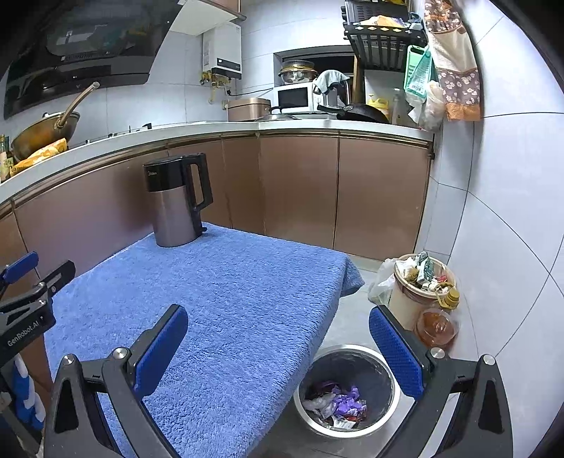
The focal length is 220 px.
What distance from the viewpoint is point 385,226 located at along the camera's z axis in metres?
1.006

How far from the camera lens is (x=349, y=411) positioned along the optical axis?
0.415 metres

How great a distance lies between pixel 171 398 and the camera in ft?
0.646

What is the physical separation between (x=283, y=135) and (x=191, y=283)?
926 mm

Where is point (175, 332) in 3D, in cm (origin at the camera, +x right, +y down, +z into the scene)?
(-5.1, 4.3, 9.2)

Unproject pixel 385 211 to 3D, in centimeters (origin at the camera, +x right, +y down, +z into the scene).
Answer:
(53.2, -16.5, 97.3)

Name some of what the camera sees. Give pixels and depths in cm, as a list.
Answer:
- metal bin [373, 379]: 43.9 cm

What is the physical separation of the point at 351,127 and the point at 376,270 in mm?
771

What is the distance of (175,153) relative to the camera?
67.1 centimetres

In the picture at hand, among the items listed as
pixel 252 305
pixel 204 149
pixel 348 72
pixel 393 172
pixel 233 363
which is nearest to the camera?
pixel 233 363

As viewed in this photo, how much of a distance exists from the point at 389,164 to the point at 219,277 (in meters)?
0.887

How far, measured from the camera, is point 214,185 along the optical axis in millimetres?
898

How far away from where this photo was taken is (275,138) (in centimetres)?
106.3

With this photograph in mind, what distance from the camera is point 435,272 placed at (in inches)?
29.21

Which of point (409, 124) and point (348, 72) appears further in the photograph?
point (348, 72)

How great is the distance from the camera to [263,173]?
46.96 inches

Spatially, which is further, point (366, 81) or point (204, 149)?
point (366, 81)

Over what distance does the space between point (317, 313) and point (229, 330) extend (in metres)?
0.142
